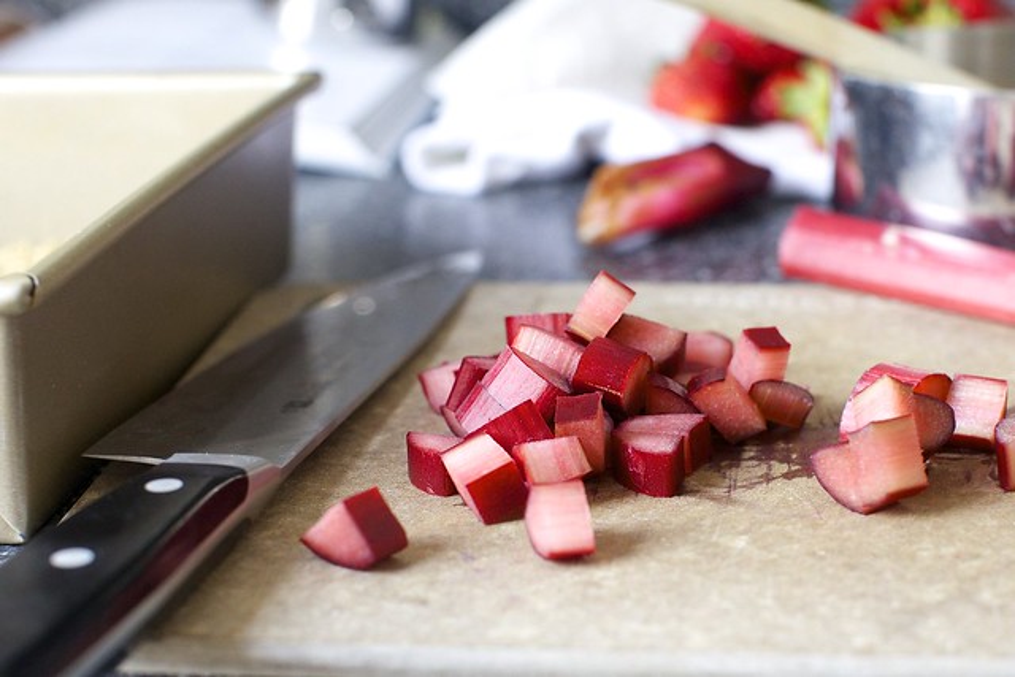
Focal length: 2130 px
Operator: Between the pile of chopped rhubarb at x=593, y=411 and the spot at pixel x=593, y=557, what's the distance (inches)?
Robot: 1.9
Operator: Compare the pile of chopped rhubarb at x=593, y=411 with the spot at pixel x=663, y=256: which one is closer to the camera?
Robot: pile of chopped rhubarb at x=593, y=411
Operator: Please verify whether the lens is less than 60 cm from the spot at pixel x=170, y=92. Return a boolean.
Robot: False
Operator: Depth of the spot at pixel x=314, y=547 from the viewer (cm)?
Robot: 58.6
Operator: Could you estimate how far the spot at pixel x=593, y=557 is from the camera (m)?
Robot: 0.587
